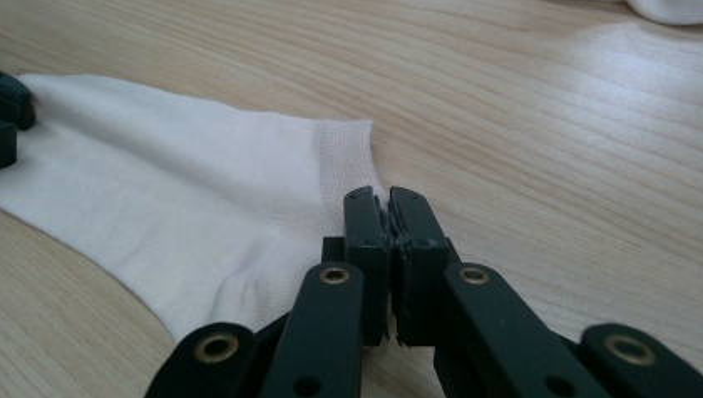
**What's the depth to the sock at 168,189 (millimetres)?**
119mm.

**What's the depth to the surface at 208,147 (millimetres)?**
127mm.

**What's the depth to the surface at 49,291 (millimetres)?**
116mm.

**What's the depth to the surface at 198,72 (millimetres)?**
166mm.

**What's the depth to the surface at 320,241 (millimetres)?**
96mm.

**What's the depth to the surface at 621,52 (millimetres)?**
147mm.

